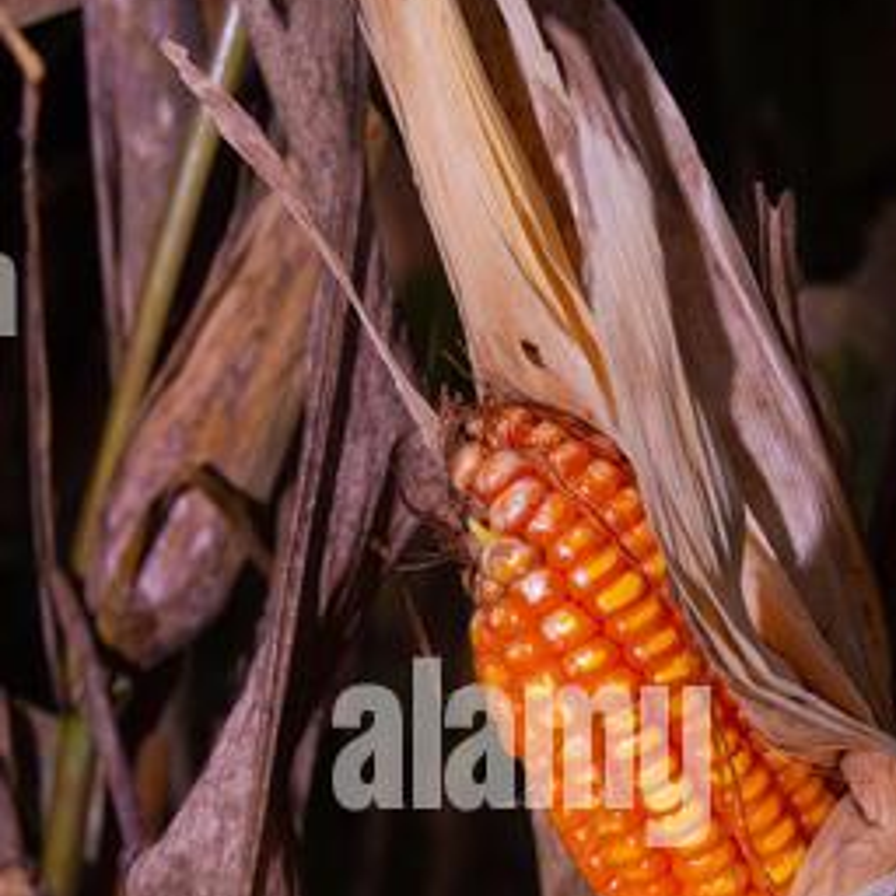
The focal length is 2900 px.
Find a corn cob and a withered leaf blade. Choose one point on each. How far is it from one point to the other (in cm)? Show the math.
Corn cob: at (628, 638), depth ~ 66.1 cm
Withered leaf blade: at (215, 435), depth ~ 86.8 cm
Offset across the image ~ 13.7 cm
Depth offset = 86.8 - 66.1 = 20.7 cm
Distance = sqrt(offset across the image**2 + depth offset**2) = sqrt(13.7**2 + 20.7**2) = 24.8 cm
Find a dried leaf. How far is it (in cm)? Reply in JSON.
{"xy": [292, 642], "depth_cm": 73.1}
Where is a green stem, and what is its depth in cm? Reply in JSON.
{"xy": [120, 435], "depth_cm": 89.7}
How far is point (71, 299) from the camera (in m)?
1.121
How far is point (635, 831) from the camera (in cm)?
66.7
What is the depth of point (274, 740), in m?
0.736
